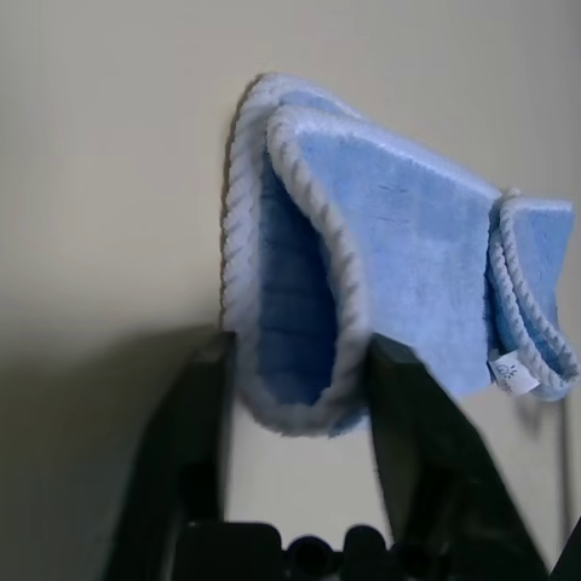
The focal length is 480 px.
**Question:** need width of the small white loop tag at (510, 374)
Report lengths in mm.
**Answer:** around 16 millimeters

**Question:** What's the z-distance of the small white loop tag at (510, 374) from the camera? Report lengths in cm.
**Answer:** around 24.7 centimeters

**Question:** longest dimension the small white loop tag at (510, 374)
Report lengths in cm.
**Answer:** around 2.4 centimeters

